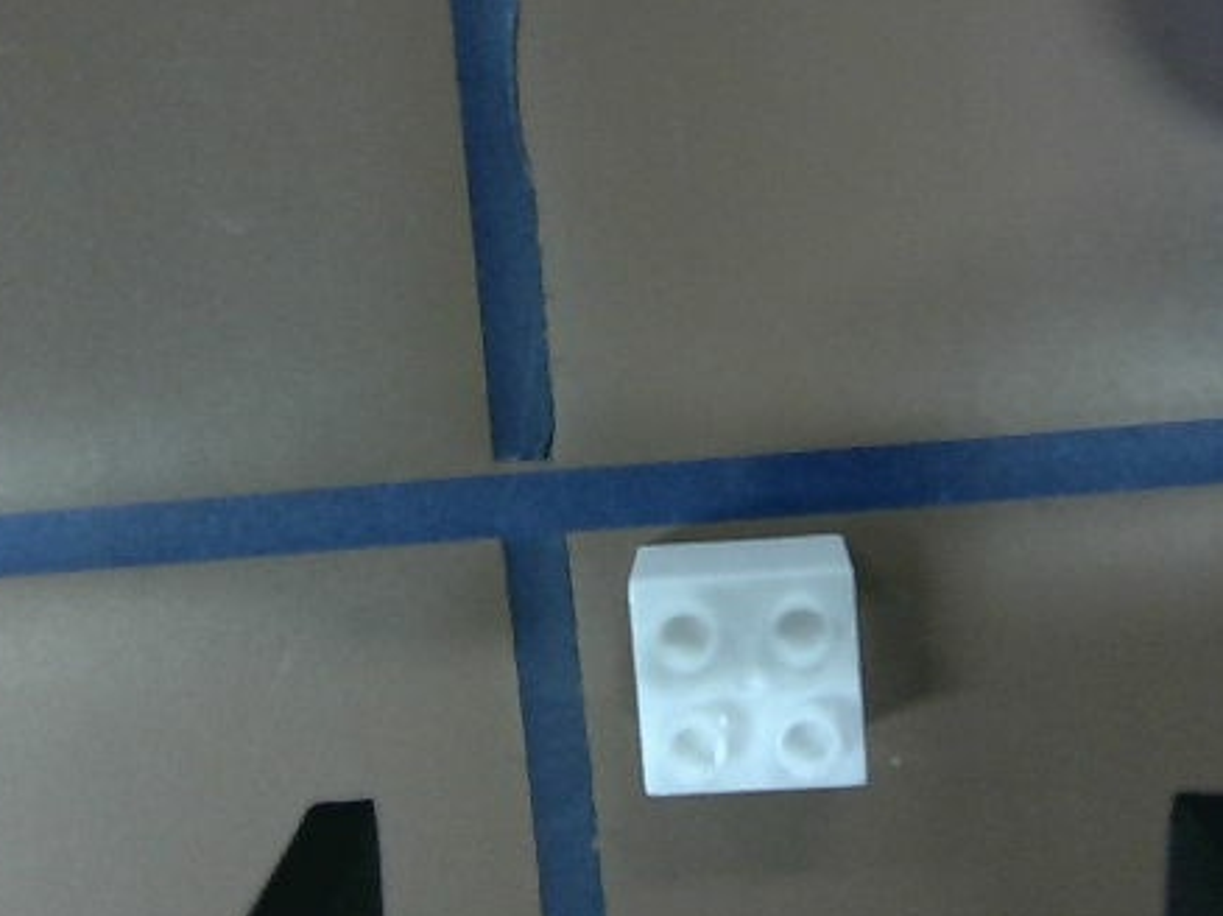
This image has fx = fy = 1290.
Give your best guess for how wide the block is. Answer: Probably around 3.2 cm.
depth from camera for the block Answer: It's roughly 18.3 cm from the lens.
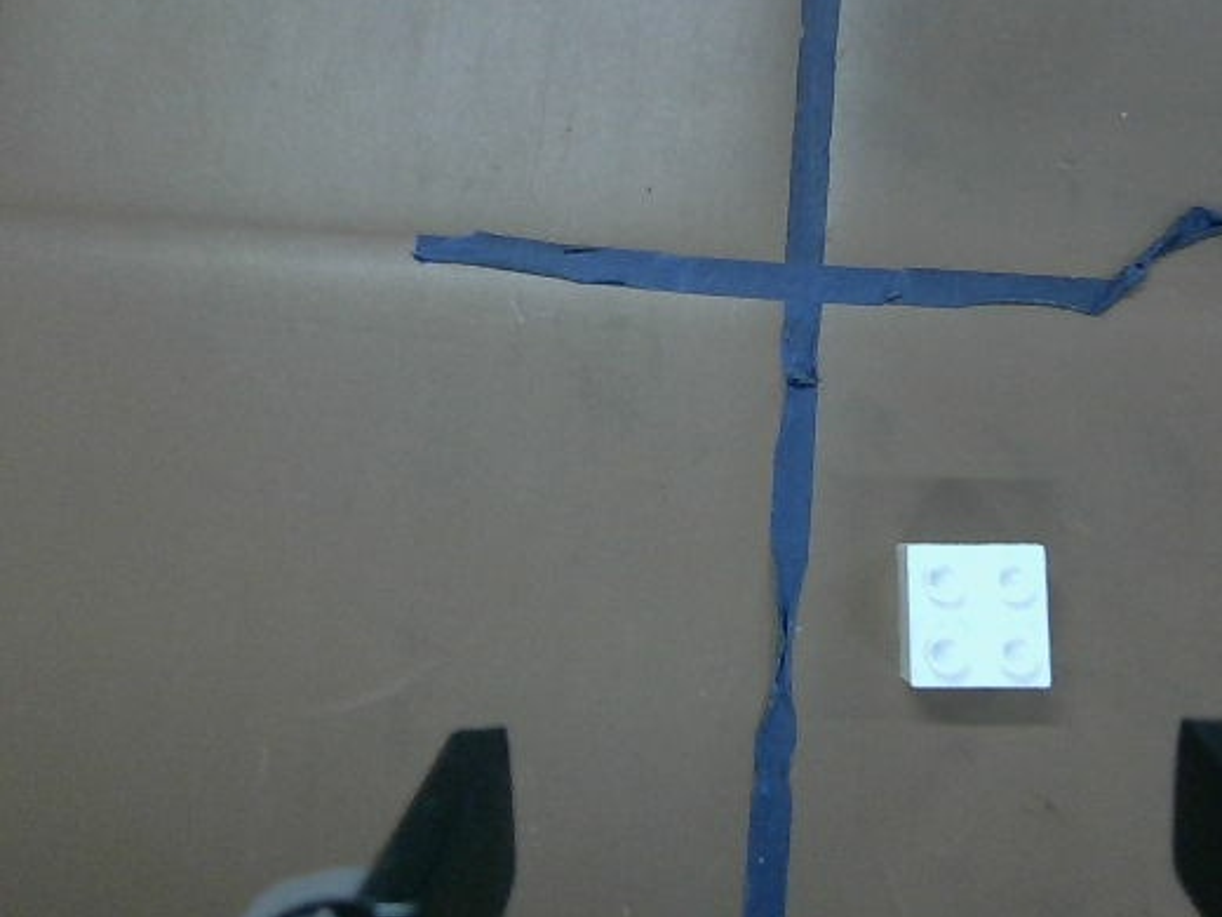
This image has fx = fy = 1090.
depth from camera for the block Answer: It's roughly 25.1 cm from the lens.
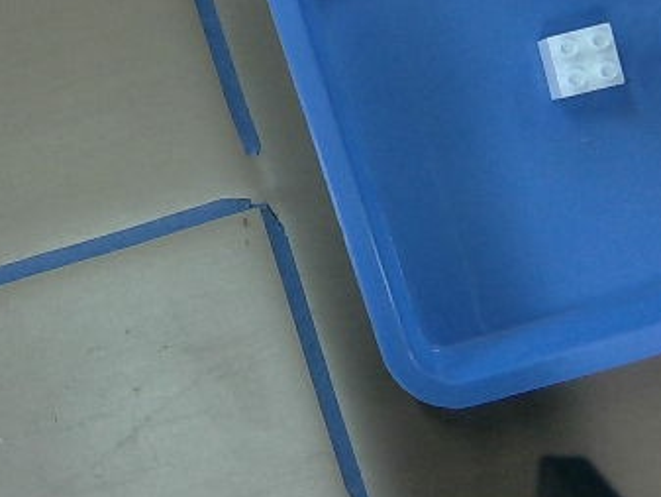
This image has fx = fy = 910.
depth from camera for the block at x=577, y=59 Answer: It's roughly 46.6 cm from the lens.
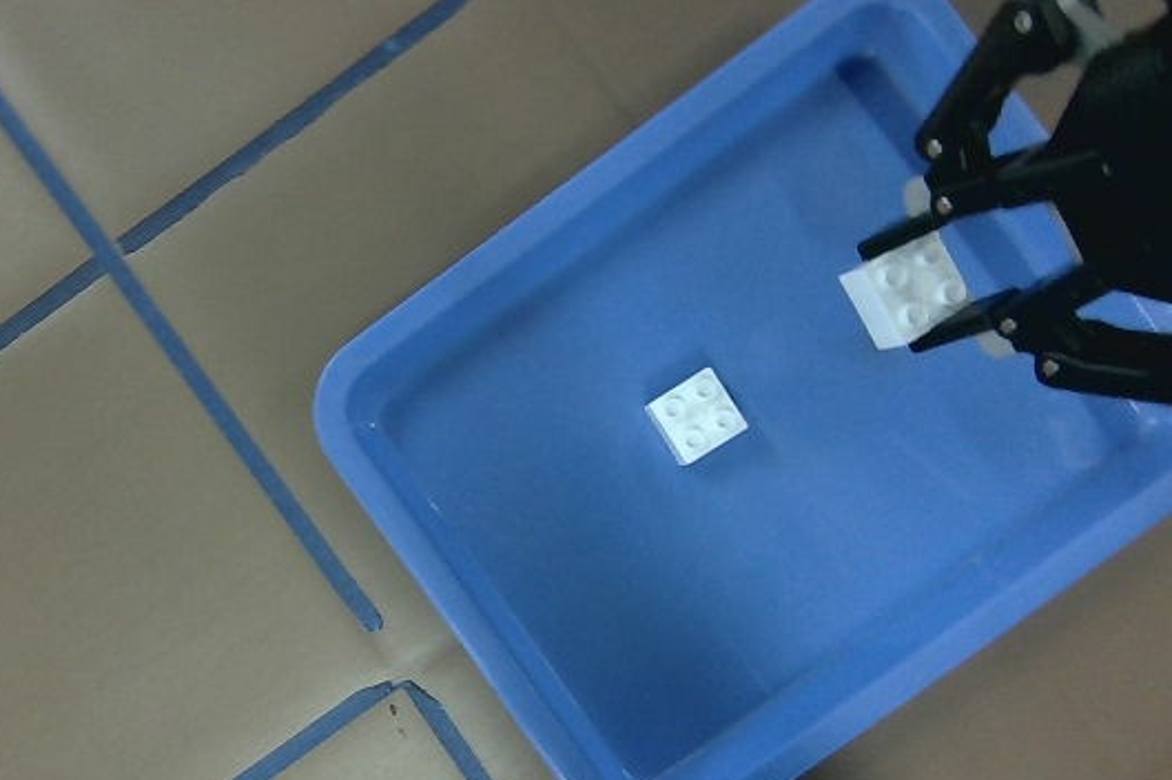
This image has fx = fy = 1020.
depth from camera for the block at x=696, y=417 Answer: It's roughly 47.8 cm from the lens.
